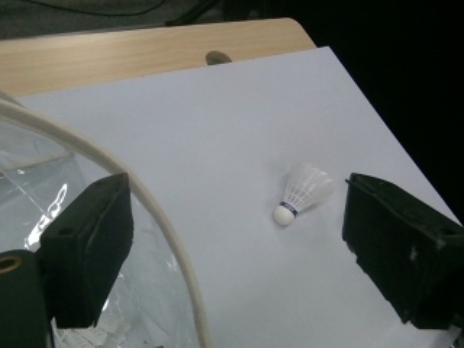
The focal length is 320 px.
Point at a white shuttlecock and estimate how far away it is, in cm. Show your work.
Location: (309, 181)
Edge pixels: (274, 217), (320, 171)
Apparent span = sqrt((320 - 274)**2 + (217 - 171)**2) = 65 px
Real span ~ 8.0 cm
Depth = focal length * real span / apparent span = 320 * 8.0 / 65 = 39.4 cm
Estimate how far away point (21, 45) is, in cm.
39.9
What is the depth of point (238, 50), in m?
0.553
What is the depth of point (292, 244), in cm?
39.2
